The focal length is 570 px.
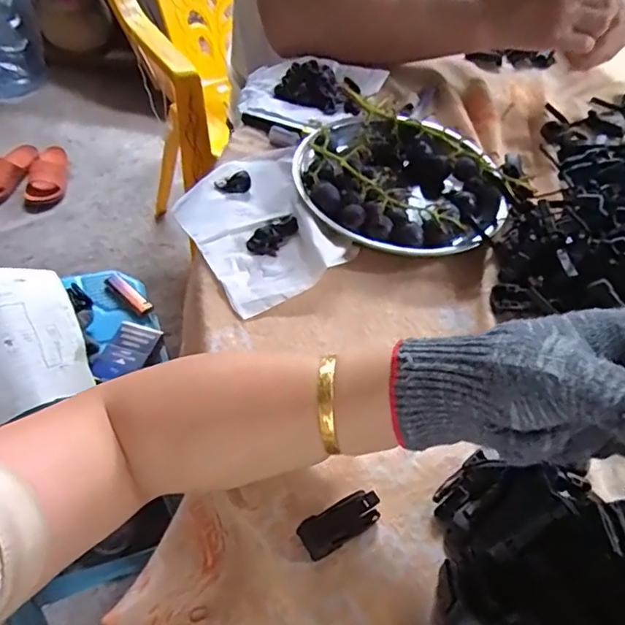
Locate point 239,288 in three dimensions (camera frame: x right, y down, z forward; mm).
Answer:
(-56, -18, 431)

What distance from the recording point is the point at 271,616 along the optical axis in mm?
319

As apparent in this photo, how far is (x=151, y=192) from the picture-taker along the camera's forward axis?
5.684ft

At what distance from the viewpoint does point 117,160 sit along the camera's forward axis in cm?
188.1

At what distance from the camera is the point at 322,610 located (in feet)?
0.986

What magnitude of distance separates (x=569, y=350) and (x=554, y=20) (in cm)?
49.6

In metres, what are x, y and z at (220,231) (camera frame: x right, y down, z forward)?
(-0.077, -0.067, 0.470)

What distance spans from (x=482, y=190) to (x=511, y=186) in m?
0.027

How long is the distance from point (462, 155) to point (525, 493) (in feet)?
1.062

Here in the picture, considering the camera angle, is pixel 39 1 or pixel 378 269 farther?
pixel 39 1

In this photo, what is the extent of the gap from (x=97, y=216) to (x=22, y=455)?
1581 millimetres

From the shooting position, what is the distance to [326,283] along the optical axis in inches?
17.02

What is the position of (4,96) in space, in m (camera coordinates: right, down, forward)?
(-1.098, -0.771, 2.012)

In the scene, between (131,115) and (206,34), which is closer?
(206,34)

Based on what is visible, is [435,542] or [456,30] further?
[456,30]

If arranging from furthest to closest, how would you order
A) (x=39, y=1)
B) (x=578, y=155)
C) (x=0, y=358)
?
(x=39, y=1), (x=0, y=358), (x=578, y=155)

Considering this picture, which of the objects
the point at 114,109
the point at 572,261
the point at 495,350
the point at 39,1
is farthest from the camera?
the point at 114,109

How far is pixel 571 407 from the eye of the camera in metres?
0.244

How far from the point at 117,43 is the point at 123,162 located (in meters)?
0.707

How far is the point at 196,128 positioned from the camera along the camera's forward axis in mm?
1182

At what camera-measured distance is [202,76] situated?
4.869ft

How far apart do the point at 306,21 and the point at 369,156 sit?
259 mm

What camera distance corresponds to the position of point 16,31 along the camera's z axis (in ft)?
6.500
